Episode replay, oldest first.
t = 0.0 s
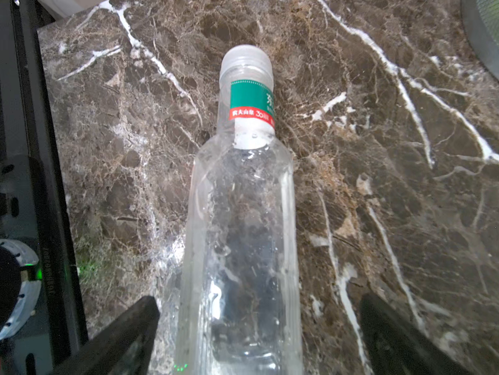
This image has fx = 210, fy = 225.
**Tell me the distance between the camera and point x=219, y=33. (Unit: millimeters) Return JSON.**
{"value_mm": 215}

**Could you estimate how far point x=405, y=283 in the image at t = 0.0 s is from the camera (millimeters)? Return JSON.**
{"value_mm": 143}

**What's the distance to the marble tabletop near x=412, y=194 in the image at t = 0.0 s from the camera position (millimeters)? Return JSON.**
{"value_mm": 156}

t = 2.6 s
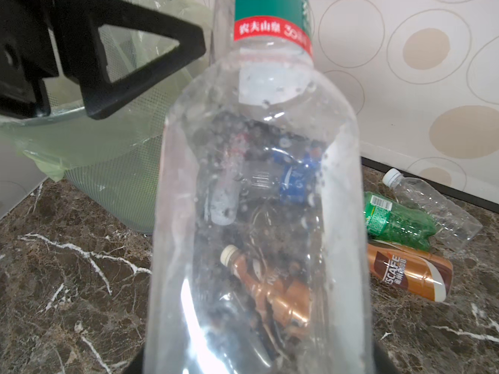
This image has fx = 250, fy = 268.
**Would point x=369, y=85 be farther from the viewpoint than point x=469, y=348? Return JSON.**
{"value": true}

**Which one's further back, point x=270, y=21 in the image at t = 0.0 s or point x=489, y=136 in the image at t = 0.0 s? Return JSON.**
{"value": "point x=270, y=21 in the image at t = 0.0 s"}

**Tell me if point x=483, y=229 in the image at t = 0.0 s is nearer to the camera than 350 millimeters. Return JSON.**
{"value": true}

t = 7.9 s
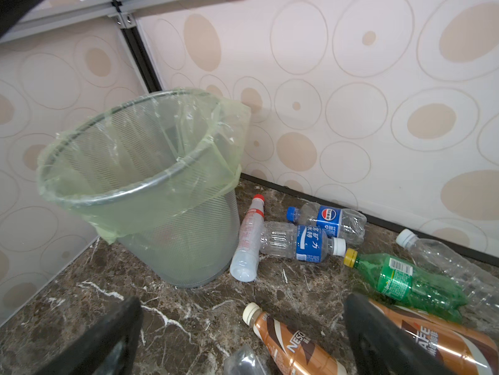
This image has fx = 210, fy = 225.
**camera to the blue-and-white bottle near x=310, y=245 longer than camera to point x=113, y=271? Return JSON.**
{"value": false}

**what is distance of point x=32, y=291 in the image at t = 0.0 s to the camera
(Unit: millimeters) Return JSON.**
{"value_mm": 153}

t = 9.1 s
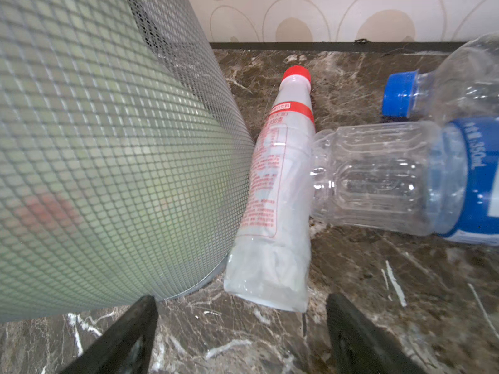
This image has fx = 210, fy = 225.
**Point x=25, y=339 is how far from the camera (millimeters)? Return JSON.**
{"value_mm": 254}

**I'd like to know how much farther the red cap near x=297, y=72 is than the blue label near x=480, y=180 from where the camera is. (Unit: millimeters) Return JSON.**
{"value_mm": 107}

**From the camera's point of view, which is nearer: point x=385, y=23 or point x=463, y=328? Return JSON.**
{"value": "point x=463, y=328"}

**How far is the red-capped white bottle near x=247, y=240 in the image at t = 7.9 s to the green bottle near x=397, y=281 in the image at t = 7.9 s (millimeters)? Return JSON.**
{"value_mm": 251}

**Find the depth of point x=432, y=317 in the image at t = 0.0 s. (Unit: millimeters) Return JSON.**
{"value_mm": 136}

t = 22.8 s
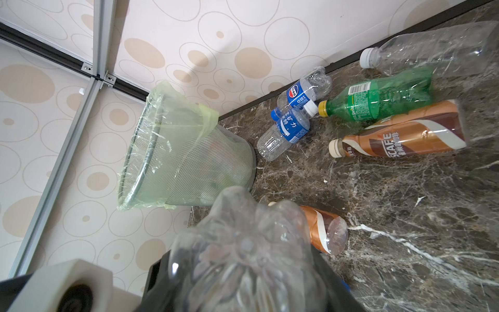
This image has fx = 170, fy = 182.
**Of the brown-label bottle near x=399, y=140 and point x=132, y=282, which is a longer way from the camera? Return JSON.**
{"value": "point x=132, y=282"}

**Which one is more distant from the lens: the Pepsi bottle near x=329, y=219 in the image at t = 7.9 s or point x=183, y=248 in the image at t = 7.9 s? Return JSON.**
{"value": "Pepsi bottle near x=329, y=219 in the image at t = 7.9 s"}

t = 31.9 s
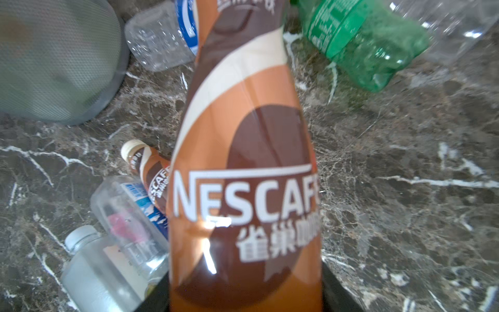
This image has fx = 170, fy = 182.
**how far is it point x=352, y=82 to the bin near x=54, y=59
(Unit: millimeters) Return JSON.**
{"value_mm": 358}

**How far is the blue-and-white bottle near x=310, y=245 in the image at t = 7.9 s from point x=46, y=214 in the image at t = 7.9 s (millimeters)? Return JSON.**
{"value_mm": 615}

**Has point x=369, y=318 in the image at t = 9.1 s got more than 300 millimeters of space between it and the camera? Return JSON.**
{"value": false}

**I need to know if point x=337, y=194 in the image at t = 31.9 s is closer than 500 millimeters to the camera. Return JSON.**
{"value": true}

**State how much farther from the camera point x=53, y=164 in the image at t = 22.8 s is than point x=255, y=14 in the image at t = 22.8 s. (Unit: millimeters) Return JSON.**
{"value_mm": 162}

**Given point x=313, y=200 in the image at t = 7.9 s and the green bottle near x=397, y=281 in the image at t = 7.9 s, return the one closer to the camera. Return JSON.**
{"value": "green bottle near x=397, y=281 in the image at t = 7.9 s"}

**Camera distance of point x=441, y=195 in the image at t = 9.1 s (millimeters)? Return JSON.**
{"value_mm": 103}

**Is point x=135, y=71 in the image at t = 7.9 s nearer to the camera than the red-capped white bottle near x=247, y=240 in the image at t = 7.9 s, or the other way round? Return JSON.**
{"value": "red-capped white bottle near x=247, y=240 in the image at t = 7.9 s"}

